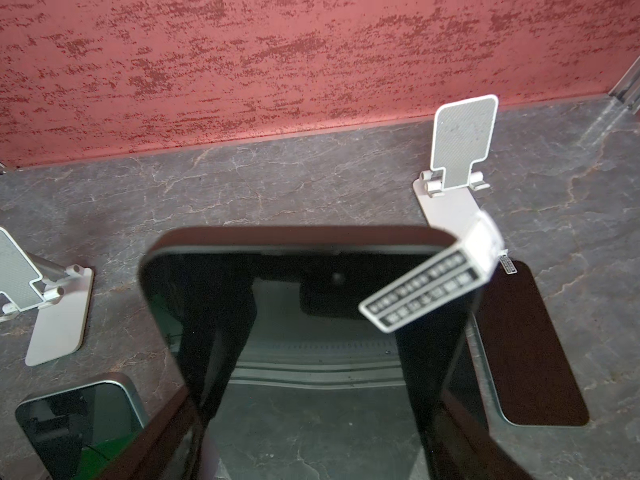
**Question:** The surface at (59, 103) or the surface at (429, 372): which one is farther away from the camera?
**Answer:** The surface at (59, 103).

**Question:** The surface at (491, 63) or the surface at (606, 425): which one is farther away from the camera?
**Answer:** The surface at (491, 63).

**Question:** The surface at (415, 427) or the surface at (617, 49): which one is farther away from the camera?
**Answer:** The surface at (617, 49).

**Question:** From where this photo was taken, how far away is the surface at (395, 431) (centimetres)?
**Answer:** Maybe 8.8 centimetres.

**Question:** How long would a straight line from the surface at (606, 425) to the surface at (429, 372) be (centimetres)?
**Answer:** approx 30.5 centimetres

